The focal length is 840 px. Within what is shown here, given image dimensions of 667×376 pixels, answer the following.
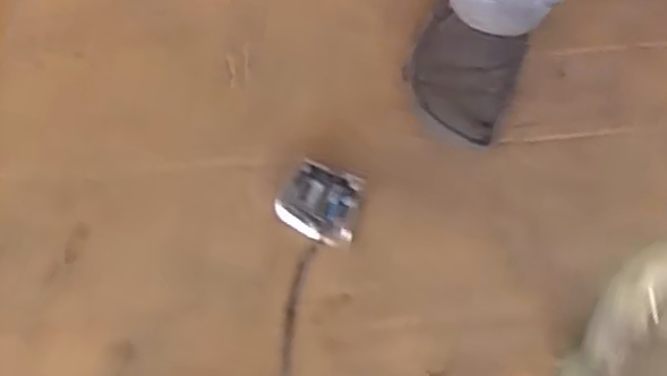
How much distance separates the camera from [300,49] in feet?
2.787

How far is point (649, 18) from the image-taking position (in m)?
0.855

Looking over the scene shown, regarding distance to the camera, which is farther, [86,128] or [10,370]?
[86,128]

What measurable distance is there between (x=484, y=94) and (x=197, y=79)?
0.275 m

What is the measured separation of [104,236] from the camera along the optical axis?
755 millimetres

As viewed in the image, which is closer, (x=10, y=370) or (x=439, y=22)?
(x=10, y=370)

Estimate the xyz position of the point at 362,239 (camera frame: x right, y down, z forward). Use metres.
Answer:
(0.028, 0.048, 0.780)

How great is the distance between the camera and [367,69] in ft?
2.797

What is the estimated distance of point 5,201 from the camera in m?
0.773

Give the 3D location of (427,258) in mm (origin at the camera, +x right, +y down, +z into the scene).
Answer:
(87, 65, 775)

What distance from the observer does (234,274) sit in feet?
2.560

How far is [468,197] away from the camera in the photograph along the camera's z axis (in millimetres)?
800

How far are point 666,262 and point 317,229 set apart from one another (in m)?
0.371

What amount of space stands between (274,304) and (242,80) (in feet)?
0.727

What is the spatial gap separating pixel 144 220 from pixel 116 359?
12.5 centimetres

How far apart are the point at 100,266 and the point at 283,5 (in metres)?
0.321

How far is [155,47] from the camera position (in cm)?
84.5

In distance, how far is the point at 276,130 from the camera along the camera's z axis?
2.702ft

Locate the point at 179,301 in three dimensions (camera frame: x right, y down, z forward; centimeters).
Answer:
(-13.8, 10.2, 76.2)

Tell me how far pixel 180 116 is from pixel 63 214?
0.140 meters
